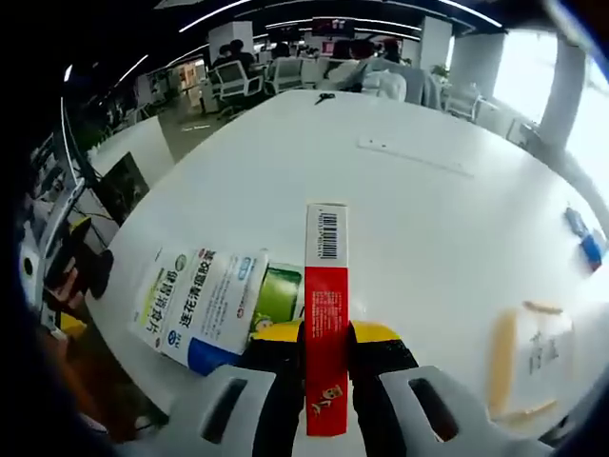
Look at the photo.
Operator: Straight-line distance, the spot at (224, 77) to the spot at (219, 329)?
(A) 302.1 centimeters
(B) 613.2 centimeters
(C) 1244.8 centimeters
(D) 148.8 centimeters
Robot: A
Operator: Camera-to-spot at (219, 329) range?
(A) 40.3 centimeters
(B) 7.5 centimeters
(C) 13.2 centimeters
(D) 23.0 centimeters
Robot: C
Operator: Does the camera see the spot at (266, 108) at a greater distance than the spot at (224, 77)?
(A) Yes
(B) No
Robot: B
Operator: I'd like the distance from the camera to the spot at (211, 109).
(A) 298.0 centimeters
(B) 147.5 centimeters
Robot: A
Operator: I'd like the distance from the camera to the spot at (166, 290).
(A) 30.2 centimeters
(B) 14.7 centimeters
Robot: B
